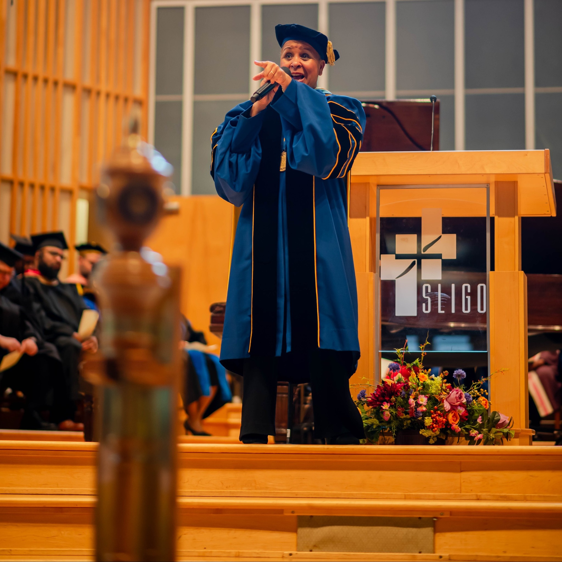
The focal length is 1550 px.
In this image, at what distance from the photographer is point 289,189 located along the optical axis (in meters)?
5.77

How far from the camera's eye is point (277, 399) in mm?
8305

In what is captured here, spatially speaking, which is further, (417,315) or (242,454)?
(417,315)

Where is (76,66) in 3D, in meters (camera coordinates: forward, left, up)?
(19.17, 2.53, 2.64)

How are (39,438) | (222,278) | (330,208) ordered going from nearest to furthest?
(330,208) → (39,438) → (222,278)

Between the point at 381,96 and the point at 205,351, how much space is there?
7399 mm

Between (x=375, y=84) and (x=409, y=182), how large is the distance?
12666 millimetres

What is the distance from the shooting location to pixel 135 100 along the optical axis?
2000cm

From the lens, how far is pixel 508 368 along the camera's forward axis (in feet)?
20.6

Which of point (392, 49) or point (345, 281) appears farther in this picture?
point (392, 49)

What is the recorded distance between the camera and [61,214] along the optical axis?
61.4ft

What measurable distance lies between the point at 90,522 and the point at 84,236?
14.9 m

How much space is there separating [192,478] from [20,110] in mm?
13996

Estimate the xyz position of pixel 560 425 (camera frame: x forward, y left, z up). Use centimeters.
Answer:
(1147, -206, -107)

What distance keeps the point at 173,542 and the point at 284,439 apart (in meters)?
6.32

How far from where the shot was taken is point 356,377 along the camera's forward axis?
20.9 ft

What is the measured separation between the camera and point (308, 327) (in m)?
5.46

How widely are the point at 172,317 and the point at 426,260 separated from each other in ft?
15.7

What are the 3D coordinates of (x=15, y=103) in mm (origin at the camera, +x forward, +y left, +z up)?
(18187, 3113, 2078)

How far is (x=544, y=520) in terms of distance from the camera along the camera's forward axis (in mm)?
4121

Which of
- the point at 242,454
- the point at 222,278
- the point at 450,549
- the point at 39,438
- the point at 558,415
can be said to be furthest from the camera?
the point at 222,278

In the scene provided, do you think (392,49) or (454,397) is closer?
(454,397)

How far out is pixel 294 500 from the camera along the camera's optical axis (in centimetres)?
427
